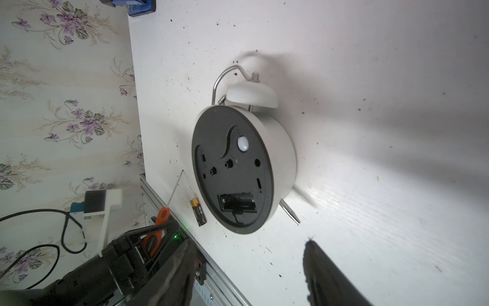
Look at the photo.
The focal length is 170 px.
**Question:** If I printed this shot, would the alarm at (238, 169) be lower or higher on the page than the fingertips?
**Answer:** higher

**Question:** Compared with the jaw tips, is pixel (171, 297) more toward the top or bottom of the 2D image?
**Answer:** bottom

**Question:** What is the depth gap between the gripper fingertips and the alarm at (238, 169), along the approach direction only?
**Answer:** 7.0 cm

